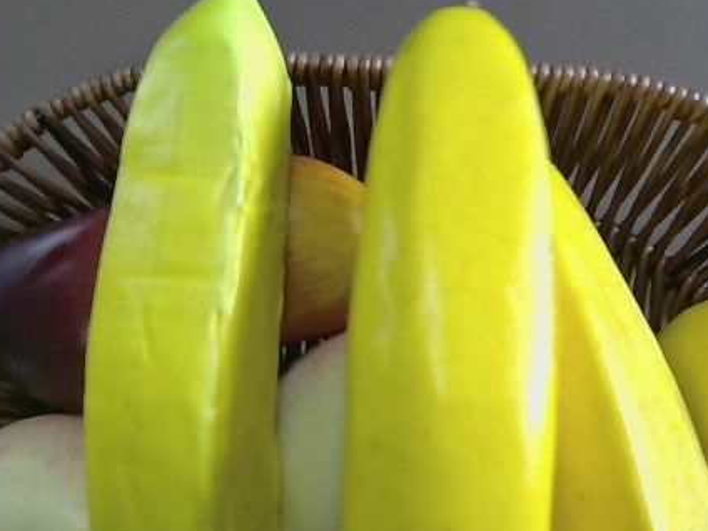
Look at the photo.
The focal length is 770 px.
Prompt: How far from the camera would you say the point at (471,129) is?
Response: 134 millimeters.

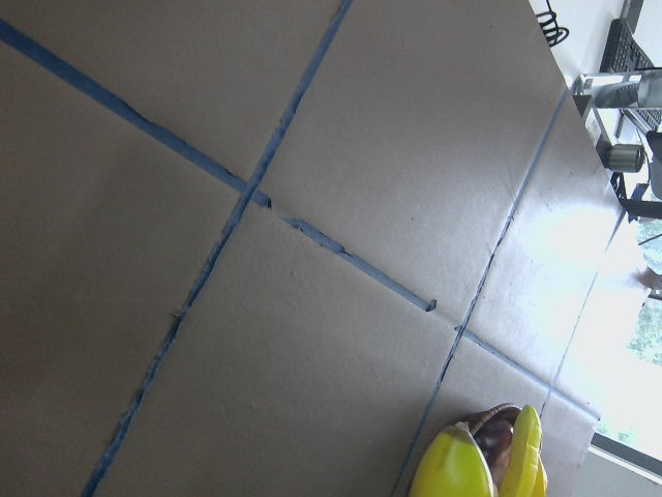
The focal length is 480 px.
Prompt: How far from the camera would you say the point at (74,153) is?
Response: 293 millimeters.

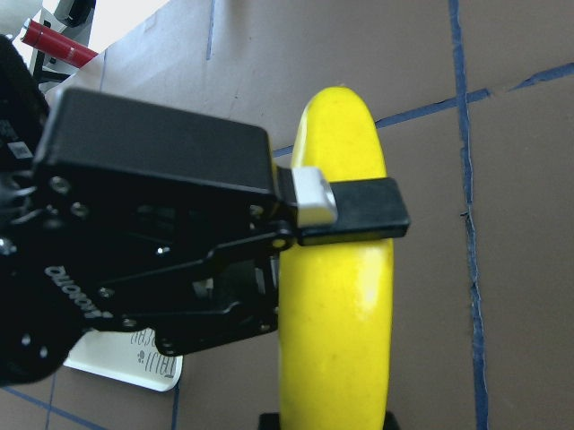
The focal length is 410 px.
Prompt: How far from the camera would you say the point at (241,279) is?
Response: 166 millimeters.

